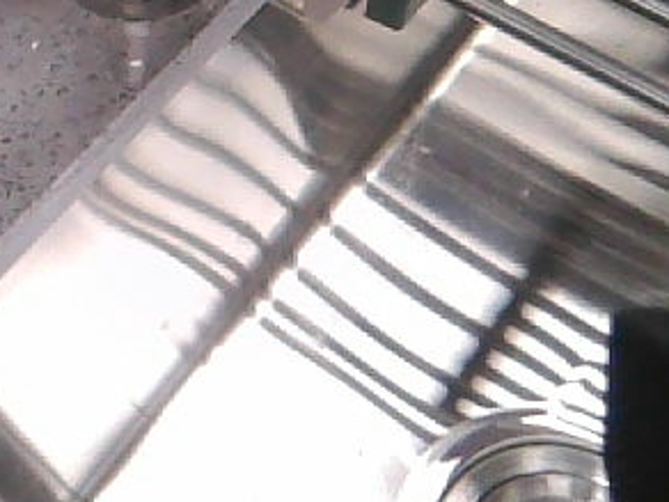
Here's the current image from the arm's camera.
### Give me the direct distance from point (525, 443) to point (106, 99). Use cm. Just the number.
27.9

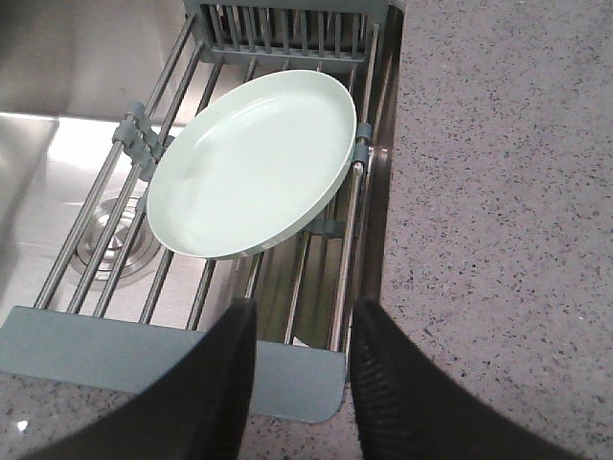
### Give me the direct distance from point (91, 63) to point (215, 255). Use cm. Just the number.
34.9

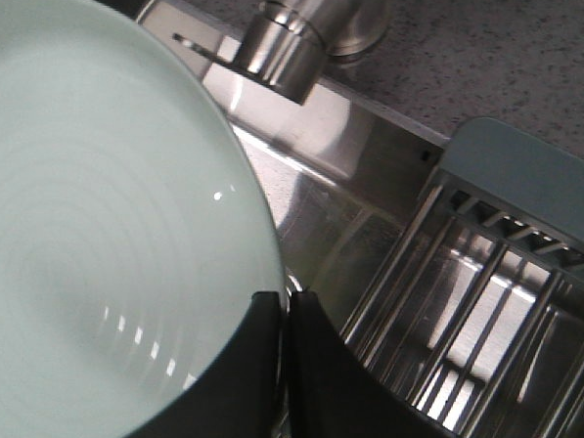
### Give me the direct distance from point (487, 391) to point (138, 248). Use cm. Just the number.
23.2

